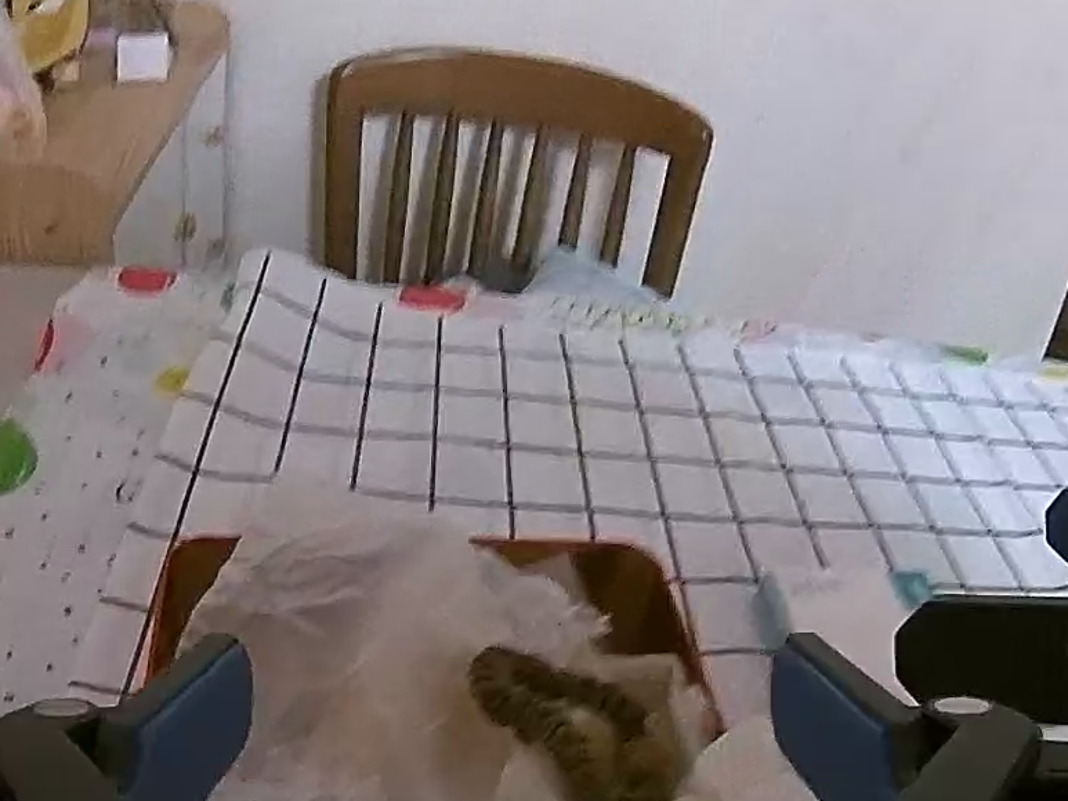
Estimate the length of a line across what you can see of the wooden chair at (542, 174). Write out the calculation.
Physical size ≈ 45.5 cm
Endpoints: (317, 157), (701, 187)
Apparent size = √((701 - 317)² + (187 - 157)²) = 385 px
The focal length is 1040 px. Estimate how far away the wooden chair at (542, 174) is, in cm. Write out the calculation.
Distance = focal length · physical size / apparent size = 1040 · 45.5 / 385 = 122.9 cm
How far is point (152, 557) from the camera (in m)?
0.43
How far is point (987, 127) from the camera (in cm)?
133.6
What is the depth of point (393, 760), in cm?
28.9
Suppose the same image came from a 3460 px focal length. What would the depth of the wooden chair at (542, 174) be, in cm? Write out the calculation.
Distance = focal length · physical size / apparent size = 3460 · 45.5 / 385 = 408.9 cm
